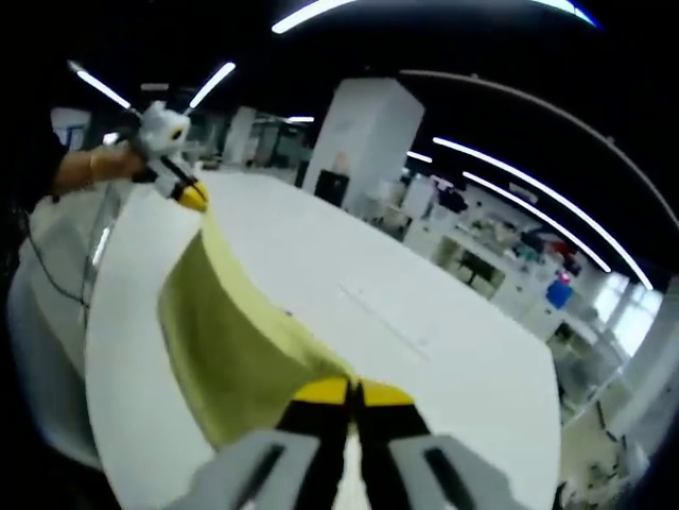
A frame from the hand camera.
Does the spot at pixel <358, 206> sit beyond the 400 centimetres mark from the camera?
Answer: No.
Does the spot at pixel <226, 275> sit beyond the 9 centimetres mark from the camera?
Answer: Yes.
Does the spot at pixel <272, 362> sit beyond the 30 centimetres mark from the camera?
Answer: No.
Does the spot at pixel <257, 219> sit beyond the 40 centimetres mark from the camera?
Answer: Yes.
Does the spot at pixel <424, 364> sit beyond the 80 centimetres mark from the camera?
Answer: No.
